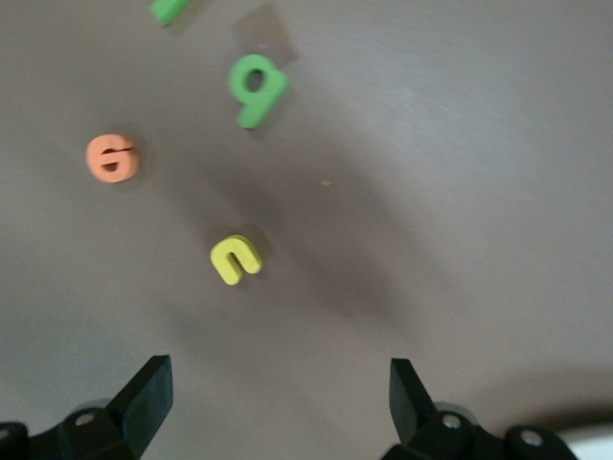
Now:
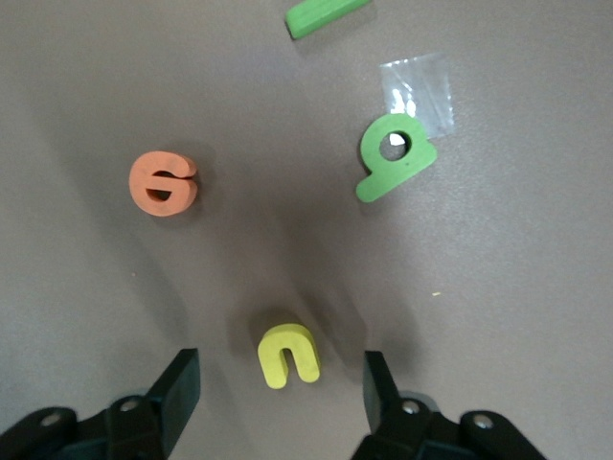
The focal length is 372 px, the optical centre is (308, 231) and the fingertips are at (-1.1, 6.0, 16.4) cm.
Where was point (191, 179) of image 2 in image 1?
[130, 150]
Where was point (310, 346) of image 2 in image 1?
[247, 246]
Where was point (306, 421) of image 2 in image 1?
[264, 305]
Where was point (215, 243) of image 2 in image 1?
[161, 192]
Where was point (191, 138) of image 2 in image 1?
[121, 120]
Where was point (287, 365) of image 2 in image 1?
[236, 265]
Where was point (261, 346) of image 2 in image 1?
[212, 255]
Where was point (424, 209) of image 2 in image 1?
[297, 122]
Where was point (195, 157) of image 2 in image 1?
[129, 133]
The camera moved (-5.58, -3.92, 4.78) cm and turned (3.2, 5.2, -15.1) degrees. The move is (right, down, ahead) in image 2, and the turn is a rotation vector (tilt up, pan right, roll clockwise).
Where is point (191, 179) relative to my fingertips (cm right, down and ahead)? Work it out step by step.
Same point in image 1: (130, 150)
Lens distortion: small
With the camera's turn undone = (130, 150) rotated by (-3.2, -5.2, 15.1) degrees = (116, 119)
Parallax in x = 116 - 191 = -75 px
Pixels from centre = 116 - 308 = -192 px
Depth = (focal length * move right - pixels from centre * move ahead) / parallax = (372 * (-5.58) - (-192) * 4.78) / (-75) = (-2075.76 - (-917.76)) / (-75) = -1158 / (-75) = 15.4 cm
Right of the camera = (x - centre x) * depth / focal length = (191 - 308) * 15.4 / 372 = -4.8 cm
Down from the camera = (y - centre y) * depth / focal length = (179 - 231) * 15.4 / 372 = -2.2 cm
From the fingertips = (right, down, depth) - fingertips = (-4.8, -2.2, 15.4) - (-1.1, 6.0, 16.4) = (-3.7, -8.2, -1.0) cm
If I closed now, would that point be between the fingertips? no
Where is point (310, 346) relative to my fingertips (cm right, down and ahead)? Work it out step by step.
Same point in image 1: (247, 246)
Lens distortion: small
With the camera's turn undone = (247, 246) rotated by (-3.2, -5.2, 15.1) degrees = (207, 246)
Parallax in x = 207 - 310 = -103 px
Pixels from centre = 207 - 308 = -101 px
Depth = (focal length * move right - pixels from centre * move ahead) / parallax = (372 * (-5.58) - (-101) * 4.78) / (-103) = (-2075.76 - (-482.78)) / (-103) = -1592.98 / (-103) = 15.5 cm
Right of the camera = (x - centre x) * depth / focal length = (310 - 308) * 15.5 / 372 = 0.1 cm
Down from the camera = (y - centre y) * depth / focal length = (346 - 231) * 15.5 / 372 = 4.8 cm
From the fingertips = (right, down, depth) - fingertips = (0.1, 4.8, 15.5) - (-1.1, 6.0, 16.4) = (1.2, -1.2, -0.9) cm
If I closed now, would that point be between the fingertips? maybe
